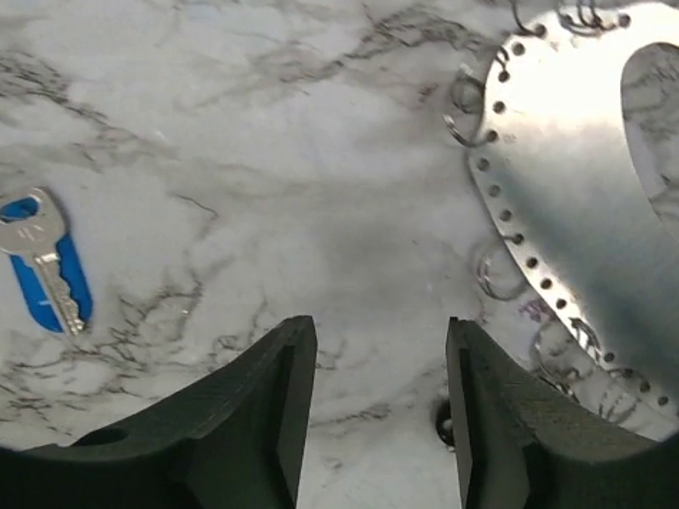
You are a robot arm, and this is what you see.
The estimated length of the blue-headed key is 2.1 in.
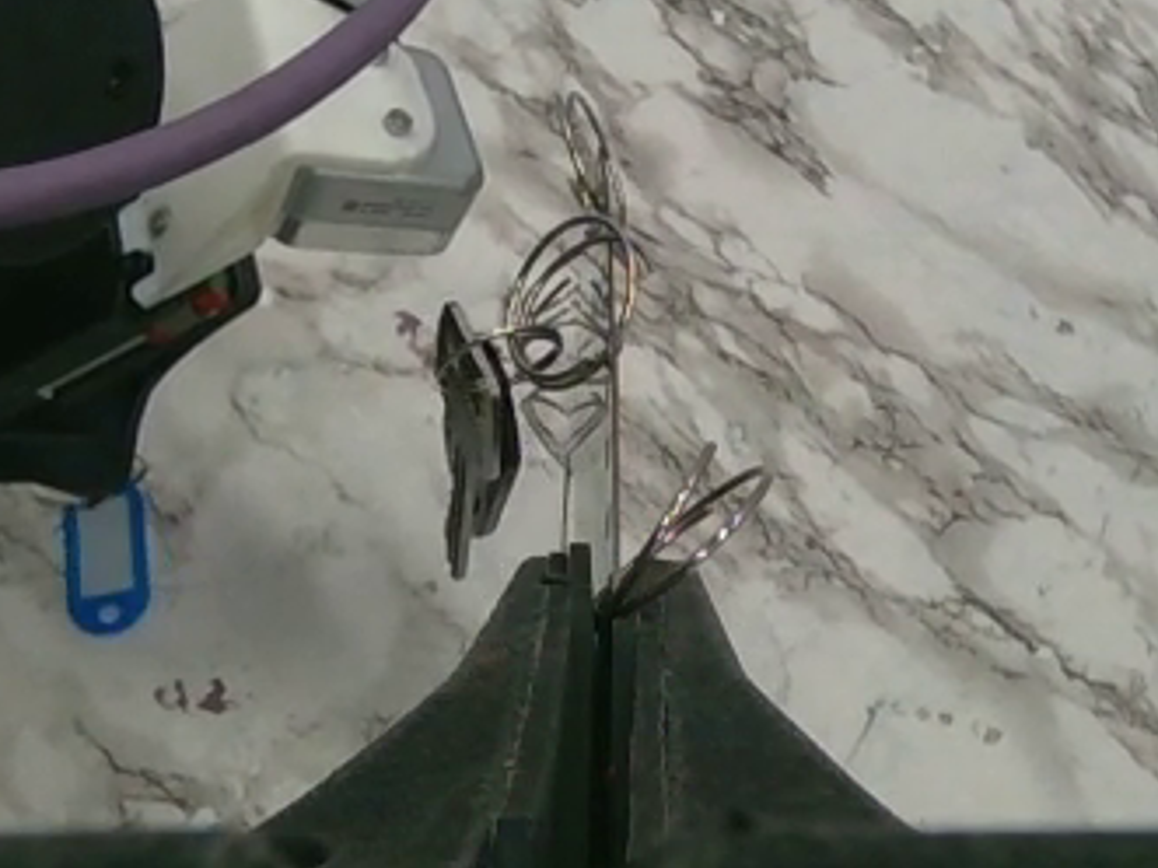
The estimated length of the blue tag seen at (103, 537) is 1.5 in.
